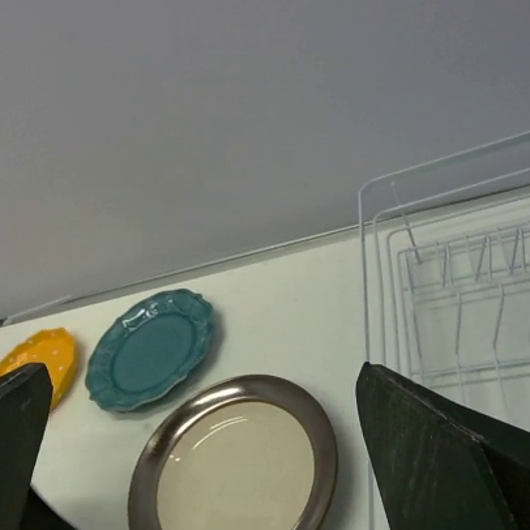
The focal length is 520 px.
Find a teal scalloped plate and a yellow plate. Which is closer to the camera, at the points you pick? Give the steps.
Teal scalloped plate: at (159, 340), depth ~ 72.1 cm
Yellow plate: at (52, 346), depth ~ 84.8 cm
Depths: 72.1 < 84.8
Answer: teal scalloped plate
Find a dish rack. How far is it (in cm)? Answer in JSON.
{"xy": [484, 307], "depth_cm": 50.4}
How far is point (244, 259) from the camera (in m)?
0.772
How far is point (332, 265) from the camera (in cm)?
65.7
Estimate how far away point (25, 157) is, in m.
0.730
